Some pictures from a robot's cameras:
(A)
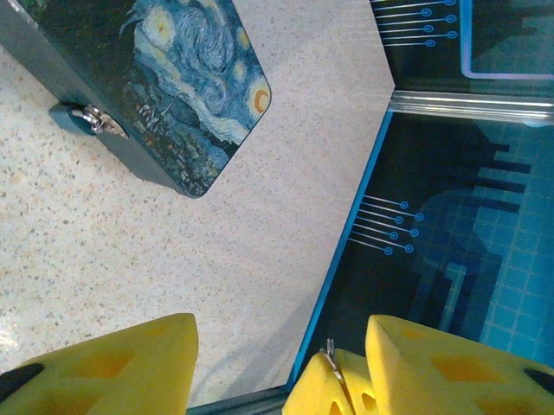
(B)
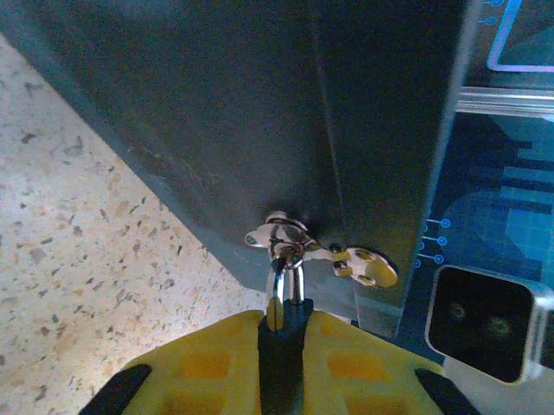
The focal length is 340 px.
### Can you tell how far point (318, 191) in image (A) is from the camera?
Estimated at 597 mm.

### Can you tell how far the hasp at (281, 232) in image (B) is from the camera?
Close to 81 mm.

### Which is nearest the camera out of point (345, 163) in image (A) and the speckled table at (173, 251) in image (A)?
Closer: the speckled table at (173, 251) in image (A)

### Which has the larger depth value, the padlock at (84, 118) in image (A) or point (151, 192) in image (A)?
I'd go with point (151, 192) in image (A).

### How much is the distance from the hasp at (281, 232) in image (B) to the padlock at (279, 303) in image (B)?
Around 17 mm, point to point.

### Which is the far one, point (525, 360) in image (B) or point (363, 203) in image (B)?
That would be point (525, 360) in image (B).

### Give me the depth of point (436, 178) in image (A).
The camera is 740 mm from point (436, 178) in image (A).

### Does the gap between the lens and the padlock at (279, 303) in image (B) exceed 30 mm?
yep

